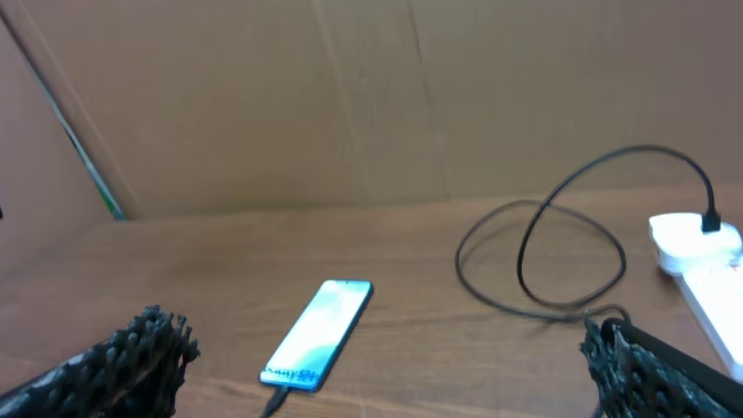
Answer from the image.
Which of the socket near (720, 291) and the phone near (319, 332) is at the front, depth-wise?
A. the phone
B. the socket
B.
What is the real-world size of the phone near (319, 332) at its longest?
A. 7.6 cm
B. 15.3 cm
B.
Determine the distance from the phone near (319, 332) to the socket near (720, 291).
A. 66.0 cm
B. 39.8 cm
B.
